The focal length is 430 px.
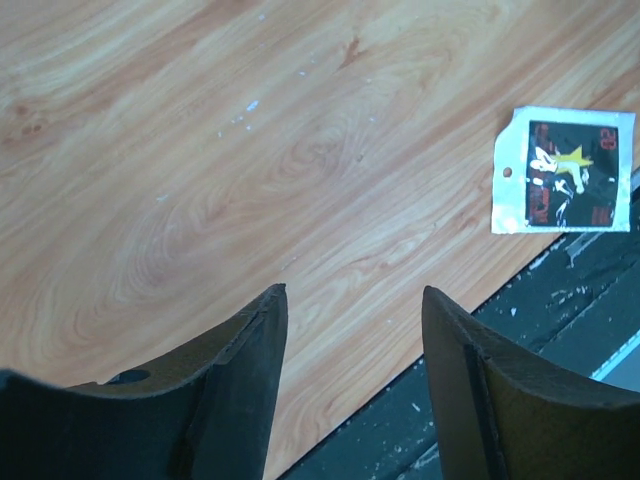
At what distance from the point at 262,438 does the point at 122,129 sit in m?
0.22

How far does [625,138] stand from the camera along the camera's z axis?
0.33 meters

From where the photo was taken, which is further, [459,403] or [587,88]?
[587,88]

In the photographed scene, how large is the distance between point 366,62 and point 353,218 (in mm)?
104

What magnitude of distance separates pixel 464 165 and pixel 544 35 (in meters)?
0.12

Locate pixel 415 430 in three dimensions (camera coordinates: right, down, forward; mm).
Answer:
(73, 146, 323)

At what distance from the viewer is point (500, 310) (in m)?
0.33

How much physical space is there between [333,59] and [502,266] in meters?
0.20

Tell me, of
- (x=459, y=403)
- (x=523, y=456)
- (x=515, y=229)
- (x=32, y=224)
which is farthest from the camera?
(x=515, y=229)

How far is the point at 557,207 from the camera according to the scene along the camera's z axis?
32.1 centimetres

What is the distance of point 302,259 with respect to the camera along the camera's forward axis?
29.4 cm

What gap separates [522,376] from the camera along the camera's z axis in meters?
0.07

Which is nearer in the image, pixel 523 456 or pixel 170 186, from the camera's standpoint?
pixel 523 456

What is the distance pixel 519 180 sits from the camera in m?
0.32

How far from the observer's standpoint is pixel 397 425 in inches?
12.59

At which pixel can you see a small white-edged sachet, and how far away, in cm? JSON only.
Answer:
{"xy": [564, 170], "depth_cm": 31.8}

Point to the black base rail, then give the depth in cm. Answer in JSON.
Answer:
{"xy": [616, 270], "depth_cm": 34.1}

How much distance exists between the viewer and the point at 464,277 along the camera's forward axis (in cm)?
31.8

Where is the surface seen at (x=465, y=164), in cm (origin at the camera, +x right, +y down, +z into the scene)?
(10.6, -5.5, 30.7)
